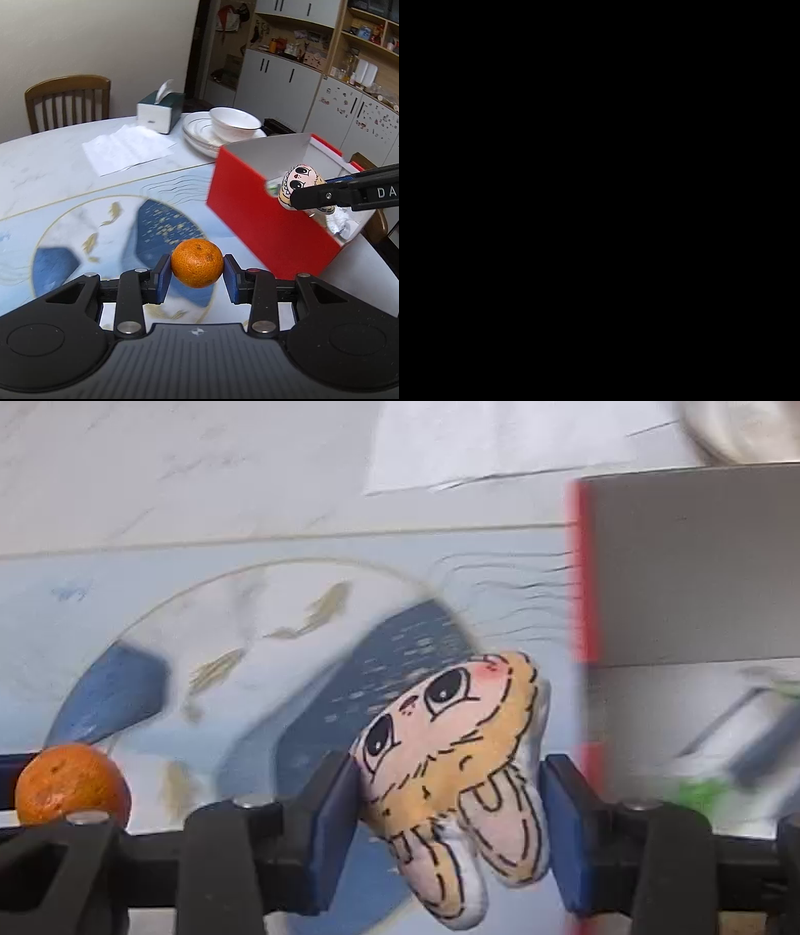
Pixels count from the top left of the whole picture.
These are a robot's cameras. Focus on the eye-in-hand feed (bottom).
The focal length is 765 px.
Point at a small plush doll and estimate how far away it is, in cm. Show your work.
Location: (457, 772)
Edges: (386, 844), (540, 741)
Size in pixels = √((540 − 386)² + (844 − 741)²) = 185 px
True size ≈ 3.4 cm
Depth = focal length × true size ÷ size in pixels = 765 × 3.4 ÷ 185 = 14.1 cm
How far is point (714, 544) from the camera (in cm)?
28.7
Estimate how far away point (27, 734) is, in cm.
38.2
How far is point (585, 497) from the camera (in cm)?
27.6
